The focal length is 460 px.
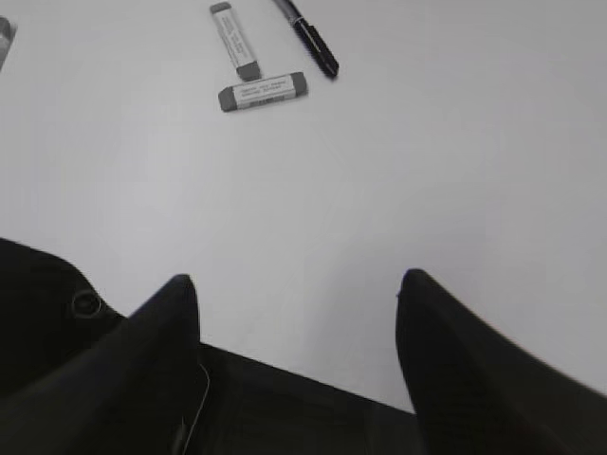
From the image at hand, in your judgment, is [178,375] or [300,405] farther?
[300,405]

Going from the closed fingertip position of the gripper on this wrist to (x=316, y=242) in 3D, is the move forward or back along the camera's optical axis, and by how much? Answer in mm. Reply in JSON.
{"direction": "forward", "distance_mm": 215}

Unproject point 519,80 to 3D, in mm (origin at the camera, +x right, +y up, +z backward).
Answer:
(169, 103, -370)

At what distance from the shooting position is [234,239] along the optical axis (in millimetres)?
331

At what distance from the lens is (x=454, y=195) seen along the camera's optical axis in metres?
0.351

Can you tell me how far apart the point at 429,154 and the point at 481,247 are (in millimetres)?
80

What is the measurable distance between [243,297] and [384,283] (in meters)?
0.102

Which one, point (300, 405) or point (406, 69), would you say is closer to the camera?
point (300, 405)

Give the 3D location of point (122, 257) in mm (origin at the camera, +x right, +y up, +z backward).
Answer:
(-126, -33, -322)

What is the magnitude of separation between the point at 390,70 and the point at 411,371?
0.292m

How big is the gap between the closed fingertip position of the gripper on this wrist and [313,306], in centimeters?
21.4

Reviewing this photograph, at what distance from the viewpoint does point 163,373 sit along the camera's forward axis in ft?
0.307

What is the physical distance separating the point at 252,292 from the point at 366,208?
0.337 ft

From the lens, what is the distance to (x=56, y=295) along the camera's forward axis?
32.1cm

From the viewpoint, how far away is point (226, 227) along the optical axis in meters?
0.332

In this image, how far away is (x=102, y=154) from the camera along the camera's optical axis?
0.331m

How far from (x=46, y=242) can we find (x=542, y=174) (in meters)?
0.363

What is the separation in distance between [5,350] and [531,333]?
364mm

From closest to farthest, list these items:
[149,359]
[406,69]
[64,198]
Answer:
[149,359] < [64,198] < [406,69]

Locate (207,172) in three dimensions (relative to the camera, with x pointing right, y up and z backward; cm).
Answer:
(-7.1, 2.8, -33.6)

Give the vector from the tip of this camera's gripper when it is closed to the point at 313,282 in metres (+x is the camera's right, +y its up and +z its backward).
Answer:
(0.007, -0.026, -0.211)

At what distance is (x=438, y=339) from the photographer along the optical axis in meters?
0.093

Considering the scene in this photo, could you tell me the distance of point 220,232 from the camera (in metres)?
0.331

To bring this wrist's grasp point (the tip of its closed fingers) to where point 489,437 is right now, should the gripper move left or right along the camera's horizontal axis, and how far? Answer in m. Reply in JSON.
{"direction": "right", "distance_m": 0.029}

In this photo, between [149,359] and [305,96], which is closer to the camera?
[149,359]

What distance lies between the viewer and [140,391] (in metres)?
0.081

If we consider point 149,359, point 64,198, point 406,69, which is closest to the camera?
point 149,359
